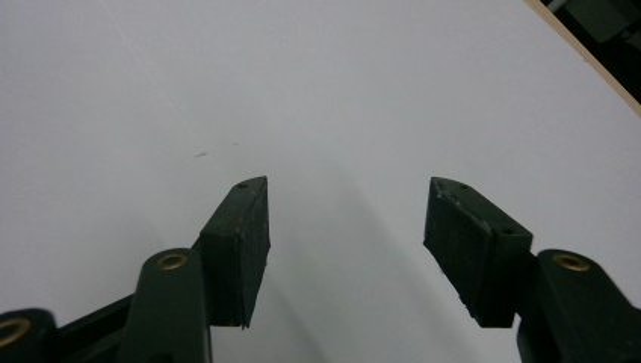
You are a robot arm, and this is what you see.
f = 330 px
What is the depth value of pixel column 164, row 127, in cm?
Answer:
Close to 16.8 cm.
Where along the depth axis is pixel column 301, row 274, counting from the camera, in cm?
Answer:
It's roughly 15.8 cm from the lens.
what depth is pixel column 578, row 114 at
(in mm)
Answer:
Roughly 298 mm.
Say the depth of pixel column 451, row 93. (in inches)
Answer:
Its depth is about 9.9 in.
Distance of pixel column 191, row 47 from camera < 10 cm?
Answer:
No.
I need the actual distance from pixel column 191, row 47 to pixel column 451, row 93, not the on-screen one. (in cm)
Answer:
Close to 18.7 cm.
